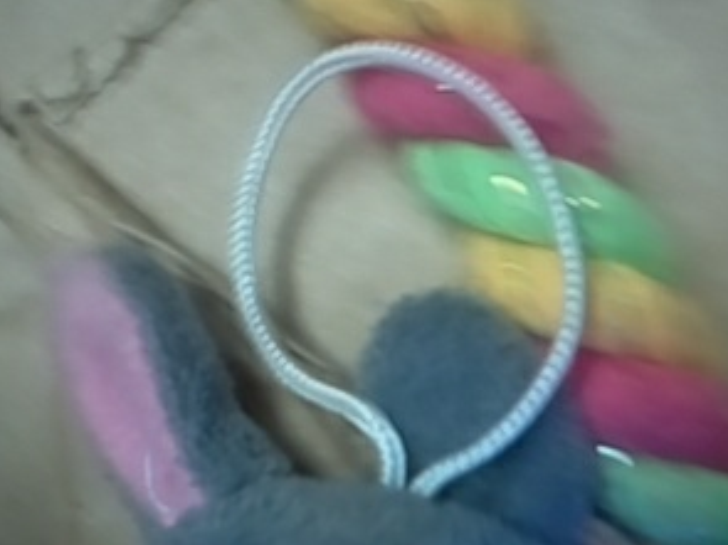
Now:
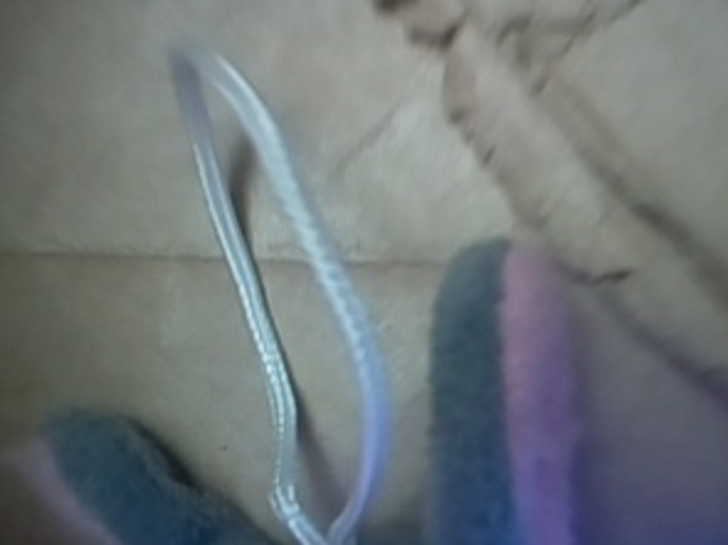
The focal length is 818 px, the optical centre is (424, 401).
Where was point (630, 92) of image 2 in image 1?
[127, 143]
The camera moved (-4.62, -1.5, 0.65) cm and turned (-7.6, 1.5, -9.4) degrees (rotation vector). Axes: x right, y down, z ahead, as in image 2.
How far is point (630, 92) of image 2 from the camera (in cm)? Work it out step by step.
In image 1: (127, 143)
Lens distortion: small
With the camera's turn undone = (127, 143) rotated by (7.6, -1.5, 9.4) degrees = (143, -36)
Parallax in x = 143 - 630 = -487 px
Pixels from centre = 143 - 424 = -281 px
Depth = (focal length * move right - pixels from centre * move ahead) / parallax = (818 * (-4.62) - (-281) * 0.65) / (-487) = (-3779.16 - (-182.65)) / (-487) = -3596.51 / (-487) = 7.4 cm
